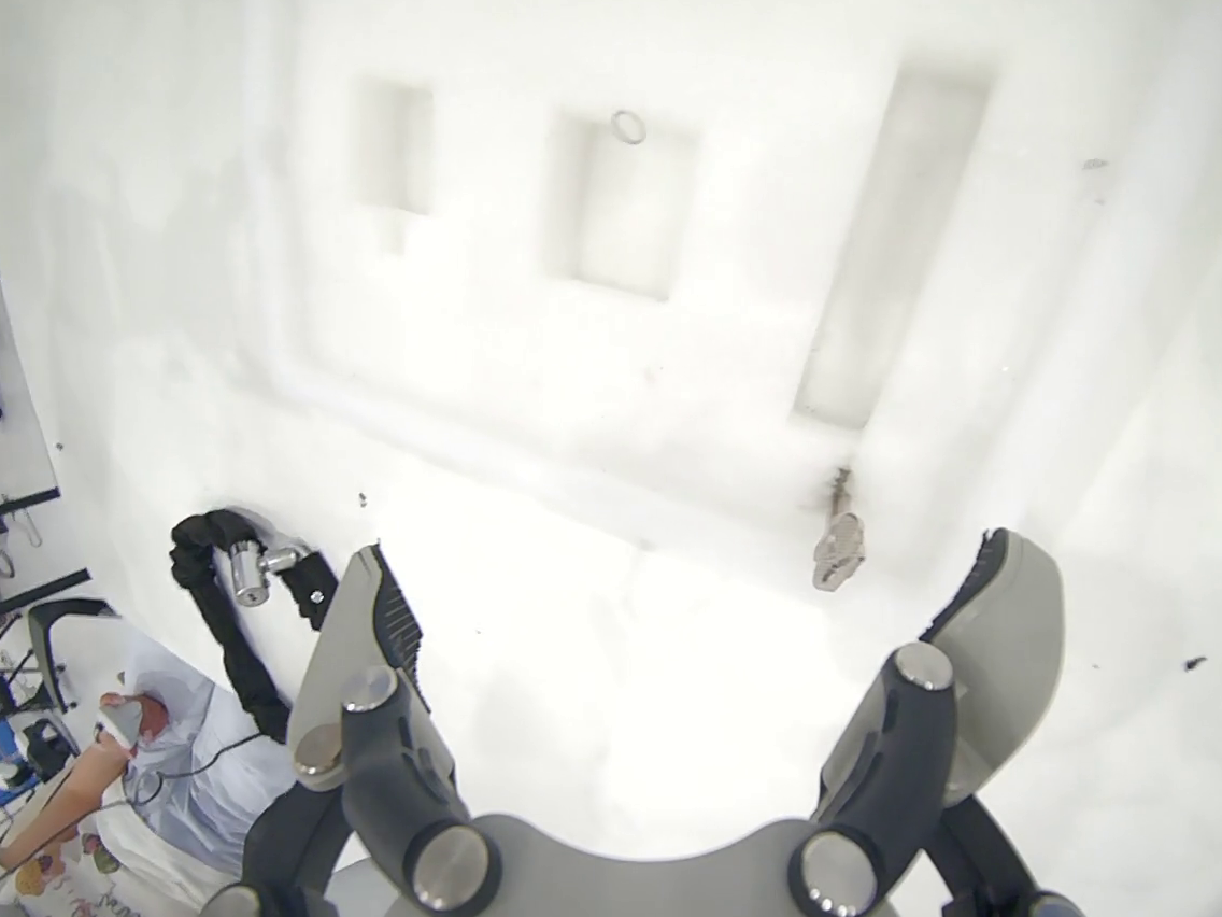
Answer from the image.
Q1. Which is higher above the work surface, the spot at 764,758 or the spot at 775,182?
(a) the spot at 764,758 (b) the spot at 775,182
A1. (b) the spot at 775,182

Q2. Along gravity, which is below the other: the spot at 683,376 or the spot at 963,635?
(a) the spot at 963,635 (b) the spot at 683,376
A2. (b) the spot at 683,376

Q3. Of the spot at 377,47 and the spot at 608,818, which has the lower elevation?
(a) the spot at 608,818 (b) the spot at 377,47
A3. (a) the spot at 608,818

